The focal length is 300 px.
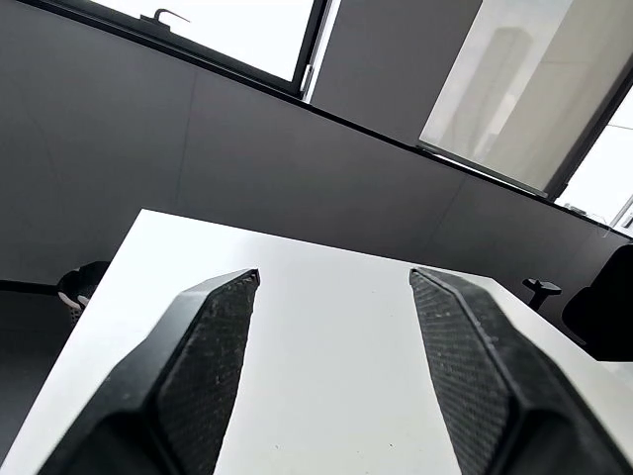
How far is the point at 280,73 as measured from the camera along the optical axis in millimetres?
1012

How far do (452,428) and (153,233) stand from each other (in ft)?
1.47

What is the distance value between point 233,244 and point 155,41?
2.419 ft

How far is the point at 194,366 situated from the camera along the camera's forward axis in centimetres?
6.2

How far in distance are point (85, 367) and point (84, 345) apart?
24 mm

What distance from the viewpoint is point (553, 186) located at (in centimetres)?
163.9

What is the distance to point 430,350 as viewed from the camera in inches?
3.42

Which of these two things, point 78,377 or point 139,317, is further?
point 139,317

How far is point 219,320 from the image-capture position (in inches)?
2.84

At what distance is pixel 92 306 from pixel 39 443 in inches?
5.18

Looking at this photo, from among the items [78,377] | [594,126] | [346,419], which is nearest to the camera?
[78,377]

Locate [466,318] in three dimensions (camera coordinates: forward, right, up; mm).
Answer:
(66, 31, -13)

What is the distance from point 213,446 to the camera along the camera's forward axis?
6.8 centimetres

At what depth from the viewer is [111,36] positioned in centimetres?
75.3

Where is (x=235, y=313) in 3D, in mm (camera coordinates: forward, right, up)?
(84, -26, -16)

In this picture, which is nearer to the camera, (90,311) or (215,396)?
(215,396)

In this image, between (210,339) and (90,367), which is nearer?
(210,339)

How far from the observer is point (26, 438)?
0.18m

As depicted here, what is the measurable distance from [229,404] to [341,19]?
42.92 inches

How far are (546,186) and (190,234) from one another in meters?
1.86

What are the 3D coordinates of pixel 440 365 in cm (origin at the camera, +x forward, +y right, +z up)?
(8.0, 3.0, -2.9)

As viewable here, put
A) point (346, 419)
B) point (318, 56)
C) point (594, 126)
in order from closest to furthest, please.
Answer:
point (346, 419) < point (318, 56) < point (594, 126)

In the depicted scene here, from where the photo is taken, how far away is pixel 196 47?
88.3 cm
